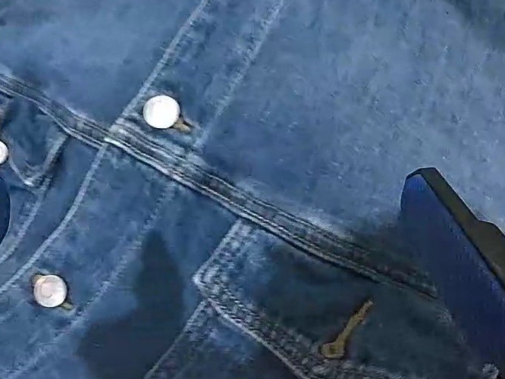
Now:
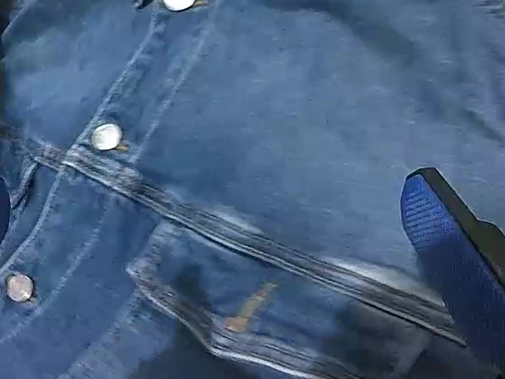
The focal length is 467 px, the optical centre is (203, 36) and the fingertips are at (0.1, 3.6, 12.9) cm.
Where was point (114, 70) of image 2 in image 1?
[166, 27]
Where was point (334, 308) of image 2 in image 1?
[440, 330]
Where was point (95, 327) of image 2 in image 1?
[152, 346]
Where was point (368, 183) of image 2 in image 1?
[470, 187]
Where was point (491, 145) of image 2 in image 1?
out of view
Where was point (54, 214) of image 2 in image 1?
[91, 201]
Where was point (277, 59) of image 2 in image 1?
[375, 35]
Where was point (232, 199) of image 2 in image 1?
[322, 199]
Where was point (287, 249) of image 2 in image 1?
[389, 261]
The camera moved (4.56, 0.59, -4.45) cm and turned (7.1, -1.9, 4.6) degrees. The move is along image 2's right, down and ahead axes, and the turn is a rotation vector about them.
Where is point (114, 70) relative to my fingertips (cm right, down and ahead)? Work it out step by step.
Same point in image 1: (166, 27)
Lens distortion: small
Without the rotation = (166, 27) rotated by (-7.1, 1.9, -4.6) degrees = (183, 87)
Disparity in x = 183 - 114 = 69 px
Pixels from centre = 183 - 203 = -20 px
Depth = (focal length * move right - pixels from centre * move ahead) / disparity = (467 * 4.56 - (-20) * (-4.45)) / 69 = (2129.52 - 89) / 69 = 2040.52 / 69 = 29.6 cm
Right of the camera = (x - centre x) * depth / focal length = (114 - 203) * 29.6 / 467 = -5.6 cm
Down from the camera = (y - centre y) * depth / focal length = (70 - 36) * 29.6 / 467 = 2.2 cm
From the fingertips = (right, down, depth) - fingertips = (-5.6, 2.2, 29.6) - (0.1, 3.6, 12.9) = (-5.7, -1.4, 16.7) cm
Between the fingers? no
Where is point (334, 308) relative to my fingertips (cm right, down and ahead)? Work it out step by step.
Same point in image 1: (440, 330)
Lens distortion: too large to triangulate
Estimated depth ~ 15.4 cm
Right of the camera ~ 5.1 cm
Down from the camera ~ 10.6 cm
From the fingertips = (right, down, depth) - fingertips = (5.1, 10.6, 15.4) - (0.1, 3.6, 12.9) = (5.0, 7.0, 2.5) cm
Between the fingers? no
